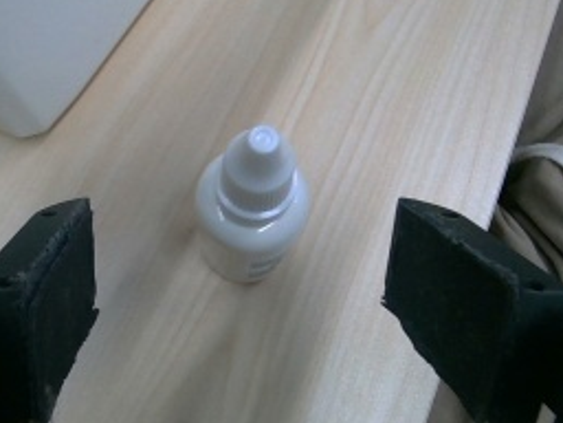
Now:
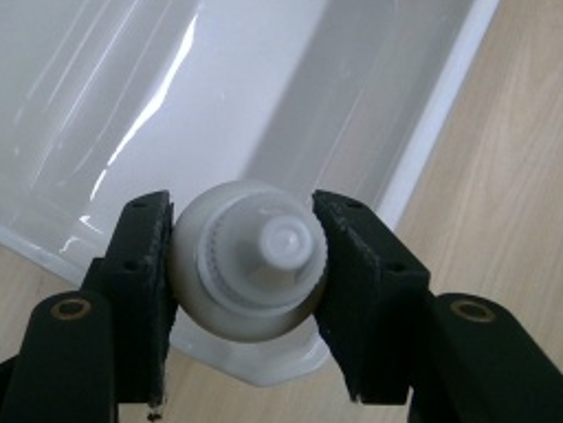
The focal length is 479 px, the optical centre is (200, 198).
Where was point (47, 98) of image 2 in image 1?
out of view
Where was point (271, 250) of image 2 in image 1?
moved
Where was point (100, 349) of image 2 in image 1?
on the gripper
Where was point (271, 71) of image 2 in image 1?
out of view
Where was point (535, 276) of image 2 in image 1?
[426, 108]
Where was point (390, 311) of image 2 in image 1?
on the gripper
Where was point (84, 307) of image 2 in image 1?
on the gripper
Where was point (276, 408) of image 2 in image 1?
hidden
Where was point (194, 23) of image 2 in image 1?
out of view
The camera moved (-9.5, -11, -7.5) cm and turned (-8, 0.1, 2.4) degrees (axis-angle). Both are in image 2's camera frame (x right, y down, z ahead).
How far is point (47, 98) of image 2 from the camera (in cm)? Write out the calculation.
Same point in image 1: out of view, so can't triangulate
Depth ≈ 28.9 cm
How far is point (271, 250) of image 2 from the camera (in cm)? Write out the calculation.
Same point in image 1: it moved, so can't triangulate
Depth ≈ 7.7 cm
